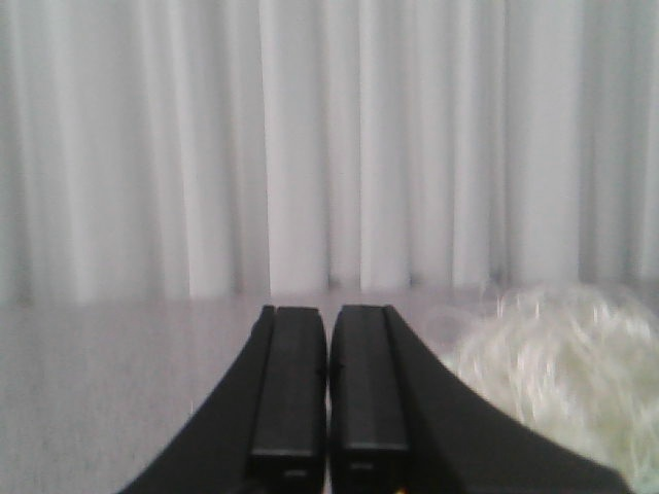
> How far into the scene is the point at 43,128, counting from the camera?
732 mm
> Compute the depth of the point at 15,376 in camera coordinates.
494 mm
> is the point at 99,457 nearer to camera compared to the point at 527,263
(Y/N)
Y
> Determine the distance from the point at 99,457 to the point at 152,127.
516 mm
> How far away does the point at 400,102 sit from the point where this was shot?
722 mm
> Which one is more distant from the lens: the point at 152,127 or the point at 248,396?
The point at 152,127
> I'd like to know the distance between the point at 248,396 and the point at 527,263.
720 mm
